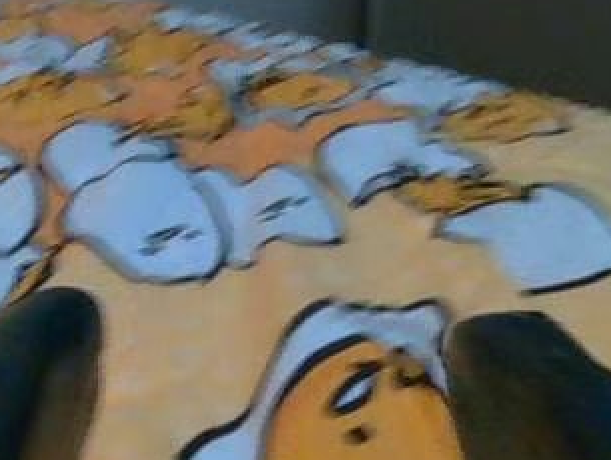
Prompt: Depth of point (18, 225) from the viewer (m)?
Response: ~0.474 m.

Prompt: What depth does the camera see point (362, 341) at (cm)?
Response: ~36.9 cm.

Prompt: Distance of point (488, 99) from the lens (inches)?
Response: ~28.9 in.

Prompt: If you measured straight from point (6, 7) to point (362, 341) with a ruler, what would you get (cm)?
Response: ~85.1 cm.

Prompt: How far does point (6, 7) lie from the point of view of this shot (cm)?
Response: ~102.7 cm.

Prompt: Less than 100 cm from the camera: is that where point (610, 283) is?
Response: Yes.

